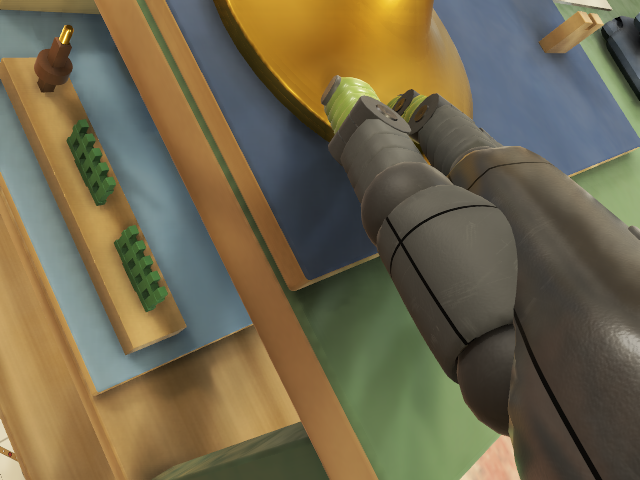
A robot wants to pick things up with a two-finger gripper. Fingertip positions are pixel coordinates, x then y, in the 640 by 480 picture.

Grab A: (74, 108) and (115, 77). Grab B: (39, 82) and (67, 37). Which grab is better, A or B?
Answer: B

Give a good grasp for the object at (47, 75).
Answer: [[29, 48], [80, 71]]

